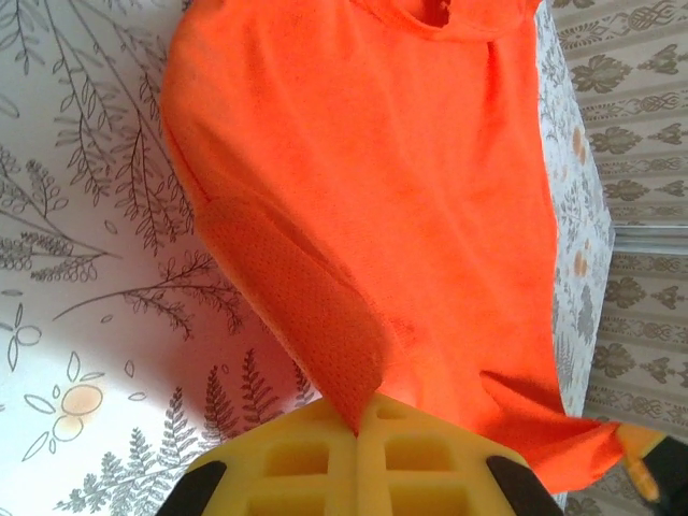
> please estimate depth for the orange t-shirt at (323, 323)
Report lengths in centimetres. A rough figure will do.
roughly 9 centimeters
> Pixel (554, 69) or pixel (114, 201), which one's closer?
pixel (114, 201)
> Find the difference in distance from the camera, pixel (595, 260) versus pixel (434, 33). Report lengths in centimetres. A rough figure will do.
roughly 44 centimeters
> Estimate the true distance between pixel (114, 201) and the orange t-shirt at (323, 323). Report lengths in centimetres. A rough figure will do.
roughly 11 centimeters
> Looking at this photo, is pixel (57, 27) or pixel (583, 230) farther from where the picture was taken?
pixel (583, 230)
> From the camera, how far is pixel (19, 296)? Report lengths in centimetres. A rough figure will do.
roughly 13 centimeters
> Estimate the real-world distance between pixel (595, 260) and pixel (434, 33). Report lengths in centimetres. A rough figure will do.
roughly 59 centimeters
